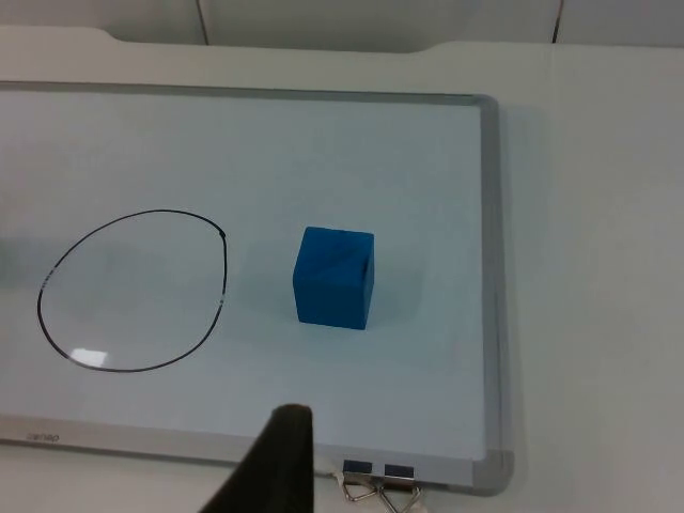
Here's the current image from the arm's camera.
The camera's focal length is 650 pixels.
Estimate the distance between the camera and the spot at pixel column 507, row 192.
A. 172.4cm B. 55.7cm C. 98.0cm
B
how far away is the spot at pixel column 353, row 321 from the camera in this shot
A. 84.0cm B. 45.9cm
B
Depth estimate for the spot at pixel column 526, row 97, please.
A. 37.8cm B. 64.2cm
B
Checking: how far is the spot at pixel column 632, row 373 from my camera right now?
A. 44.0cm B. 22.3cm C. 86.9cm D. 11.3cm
A
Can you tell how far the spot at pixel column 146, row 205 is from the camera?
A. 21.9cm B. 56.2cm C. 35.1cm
B
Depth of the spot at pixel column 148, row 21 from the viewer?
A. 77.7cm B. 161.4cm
A
